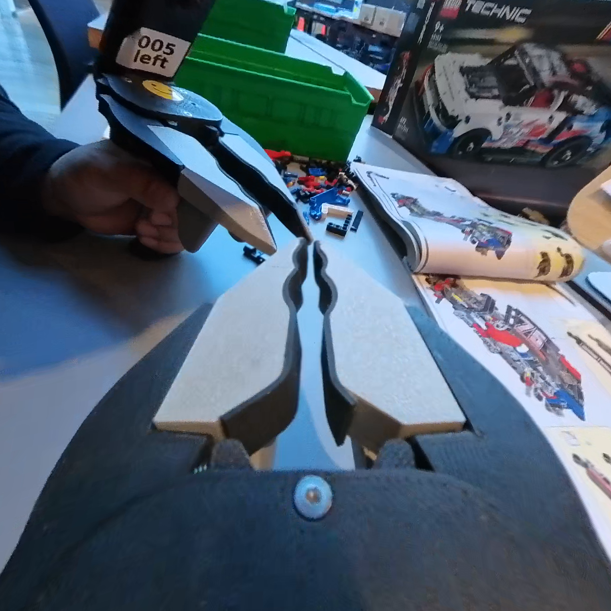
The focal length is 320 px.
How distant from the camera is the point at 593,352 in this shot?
29.6 centimetres

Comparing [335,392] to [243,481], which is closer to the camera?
[243,481]

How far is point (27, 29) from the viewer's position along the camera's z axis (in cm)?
323.0

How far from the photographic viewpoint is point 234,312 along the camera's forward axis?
9.4 cm

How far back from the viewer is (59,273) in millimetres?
245

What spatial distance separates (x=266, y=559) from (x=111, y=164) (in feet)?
0.769

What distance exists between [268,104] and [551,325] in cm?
43.2

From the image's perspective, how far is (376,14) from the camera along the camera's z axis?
2.617 meters

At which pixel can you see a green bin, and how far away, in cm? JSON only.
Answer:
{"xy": [271, 98], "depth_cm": 42.0}

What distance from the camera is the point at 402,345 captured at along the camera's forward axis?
3.28 inches

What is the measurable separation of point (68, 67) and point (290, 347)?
1111mm

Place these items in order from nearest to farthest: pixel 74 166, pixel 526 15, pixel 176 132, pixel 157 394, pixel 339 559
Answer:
1. pixel 339 559
2. pixel 157 394
3. pixel 176 132
4. pixel 74 166
5. pixel 526 15

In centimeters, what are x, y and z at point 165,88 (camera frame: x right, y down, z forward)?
(-9.7, -15.1, 21.1)

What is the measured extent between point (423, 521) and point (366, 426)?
0.022 metres

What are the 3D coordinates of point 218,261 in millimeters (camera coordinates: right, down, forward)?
(-78, -41, 288)

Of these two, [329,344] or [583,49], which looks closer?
[329,344]

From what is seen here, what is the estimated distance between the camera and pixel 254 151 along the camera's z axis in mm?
217

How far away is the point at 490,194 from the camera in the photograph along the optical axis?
0.505 metres
